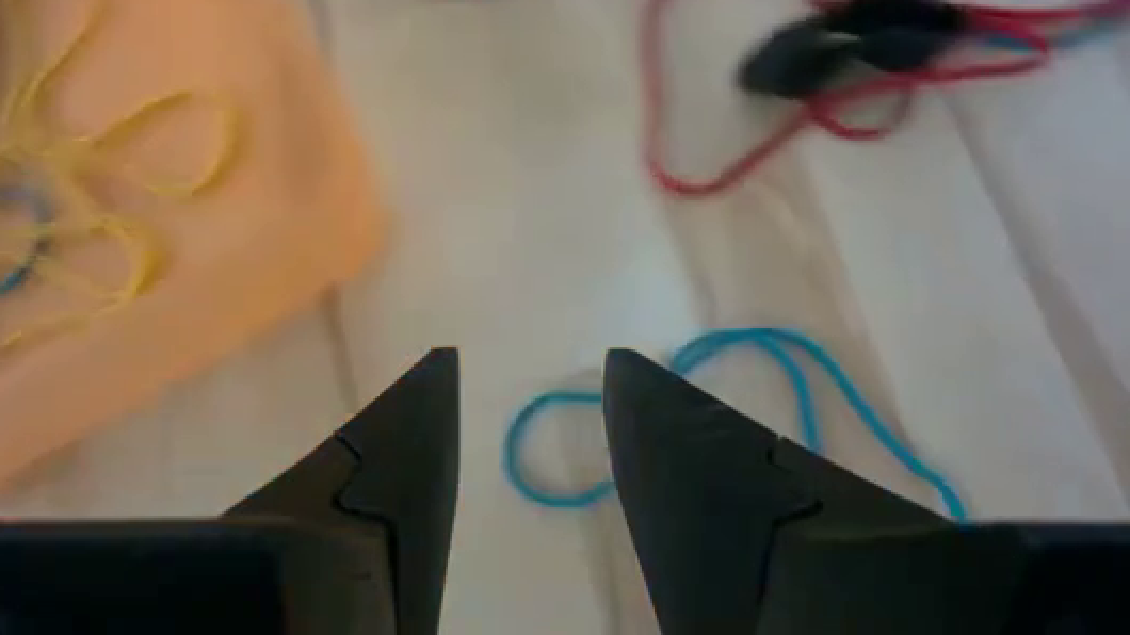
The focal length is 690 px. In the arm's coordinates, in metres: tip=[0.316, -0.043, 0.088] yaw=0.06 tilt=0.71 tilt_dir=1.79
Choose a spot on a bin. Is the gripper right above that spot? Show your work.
Bin: at (60, 188)
Spot straight below the gripper: (551, 434)
Offset right in the picture: about -0.157 m
Offset up in the picture: about 0.080 m
Picture right, in the arm's axes = (cos(yaw), sin(yaw)) = (cos(0.06), sin(0.06)) = (0.998, 0.060)
Picture up, in the arm's axes = (-sin(yaw), cos(yaw)) = (-0.060, 0.998)
Move = offset right * picture right + offset up * picture up = -0.157 * (0.998, 0.060) + 0.080 * (-0.060, 0.998) = (-0.161, 0.070) m
Goal = tip + move = (0.316, -0.043) + (-0.161, 0.070) = (0.155, 0.027) m
Distance to move = sqrt((-0.161)^2 + 0.070^2) = 0.176 m
Lined up (within 0.02 m)? 0.176 >= 0.02, so no
